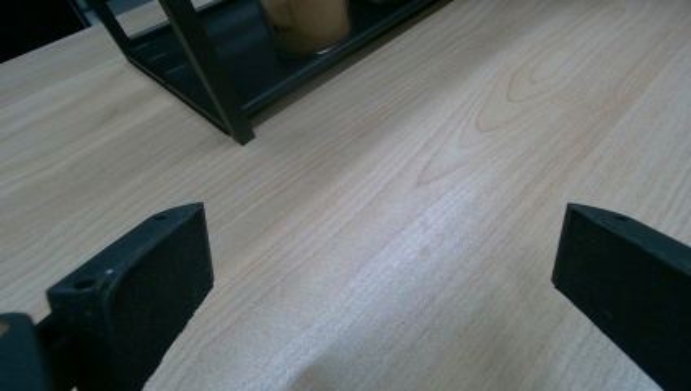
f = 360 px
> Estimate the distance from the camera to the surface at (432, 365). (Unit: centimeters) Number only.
9.8
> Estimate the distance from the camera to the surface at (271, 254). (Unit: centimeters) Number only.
13.3
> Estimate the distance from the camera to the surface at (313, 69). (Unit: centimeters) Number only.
20.2
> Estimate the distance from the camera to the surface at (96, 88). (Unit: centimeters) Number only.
27.2
